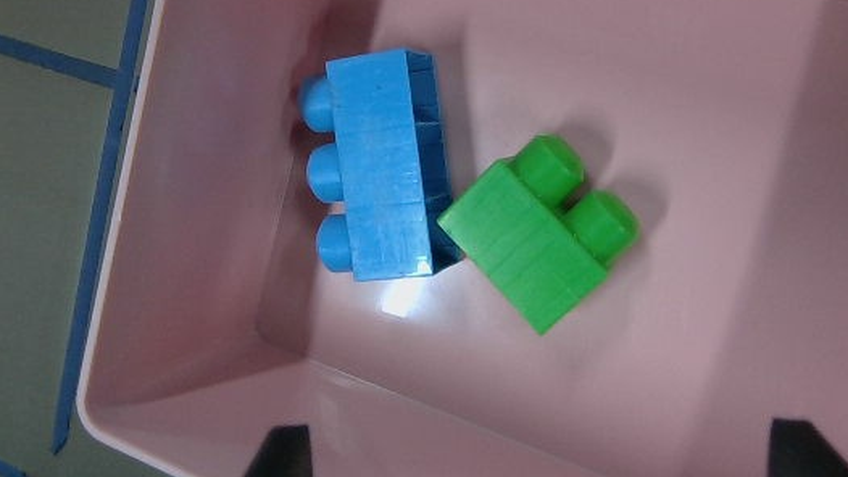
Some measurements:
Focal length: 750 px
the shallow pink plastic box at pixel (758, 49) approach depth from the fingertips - 15.0 cm
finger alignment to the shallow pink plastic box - 9.8 cm right; 9.0 cm up
